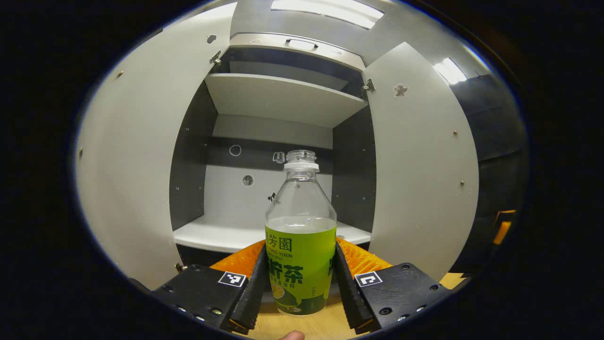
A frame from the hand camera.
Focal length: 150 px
Judging by eye, the green label located at (300, 236) is 9.4 cm from the camera.
In this photo, of the point at (272, 227) and the open white cabinet located at (278, 97), the one closer to the camera is the point at (272, 227).
The nearer to the camera, of the point at (316, 106) and the point at (286, 133), is the point at (316, 106).
The depth gap between the point at (279, 246) and the farther point at (255, 61) is 27.5 cm.
The point at (276, 220) has a depth from the camera of 10.4 cm.
Measured from the camera, the point at (244, 135) is 48.8 cm away.
